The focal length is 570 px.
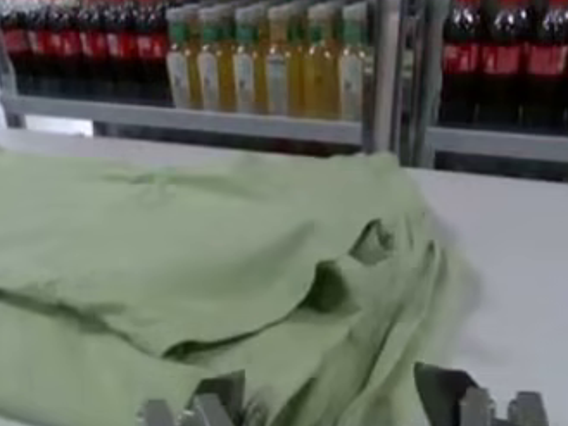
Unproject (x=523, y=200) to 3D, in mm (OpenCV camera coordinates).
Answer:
(213, -11, 496)

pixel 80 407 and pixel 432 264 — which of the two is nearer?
pixel 80 407

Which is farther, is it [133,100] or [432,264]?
[133,100]

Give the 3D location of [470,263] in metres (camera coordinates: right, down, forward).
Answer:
(0.131, 0.035, 0.393)

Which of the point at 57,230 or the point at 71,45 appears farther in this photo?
the point at 71,45

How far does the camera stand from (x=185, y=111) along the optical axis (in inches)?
46.92

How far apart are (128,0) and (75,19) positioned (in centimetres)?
12.9

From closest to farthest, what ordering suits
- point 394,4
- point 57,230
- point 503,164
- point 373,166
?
point 57,230 → point 373,166 → point 394,4 → point 503,164

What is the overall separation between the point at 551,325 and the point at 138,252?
0.28m

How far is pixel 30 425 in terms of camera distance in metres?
0.26

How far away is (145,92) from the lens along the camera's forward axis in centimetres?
125.0

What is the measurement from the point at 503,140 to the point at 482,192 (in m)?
0.49

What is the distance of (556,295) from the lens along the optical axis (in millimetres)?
349

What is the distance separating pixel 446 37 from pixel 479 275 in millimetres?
691

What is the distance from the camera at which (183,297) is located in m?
0.35

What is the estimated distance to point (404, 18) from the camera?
2.952 feet

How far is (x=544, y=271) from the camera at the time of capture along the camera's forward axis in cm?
37.9

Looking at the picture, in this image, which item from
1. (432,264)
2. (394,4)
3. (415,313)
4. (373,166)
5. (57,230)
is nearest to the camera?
(415,313)

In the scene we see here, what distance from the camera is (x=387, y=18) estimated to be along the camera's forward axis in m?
0.90

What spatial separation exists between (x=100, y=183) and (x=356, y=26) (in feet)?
2.09

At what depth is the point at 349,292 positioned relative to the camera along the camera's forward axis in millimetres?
327

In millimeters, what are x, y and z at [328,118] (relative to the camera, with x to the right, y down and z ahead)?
(87, -177, 1096)

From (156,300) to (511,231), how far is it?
0.903 feet
